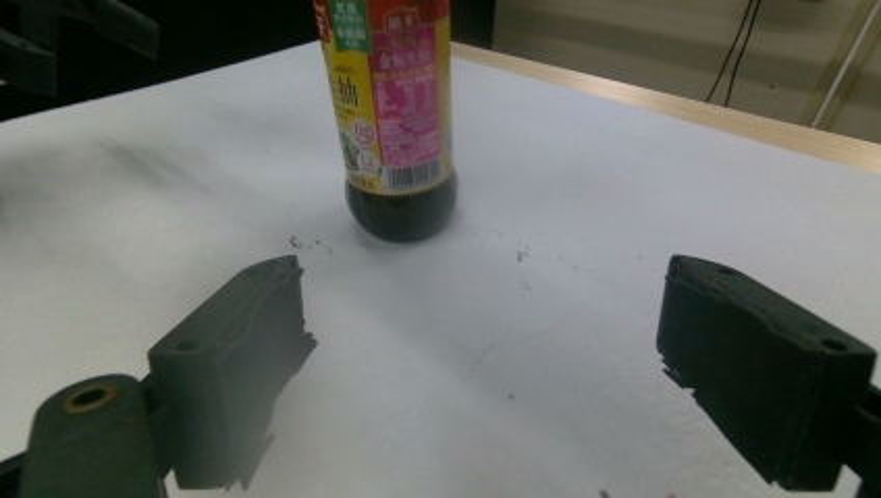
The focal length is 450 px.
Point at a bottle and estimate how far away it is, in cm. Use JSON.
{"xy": [395, 115], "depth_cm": 21.0}
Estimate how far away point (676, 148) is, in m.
0.350
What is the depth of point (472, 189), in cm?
31.4
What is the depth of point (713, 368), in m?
0.079
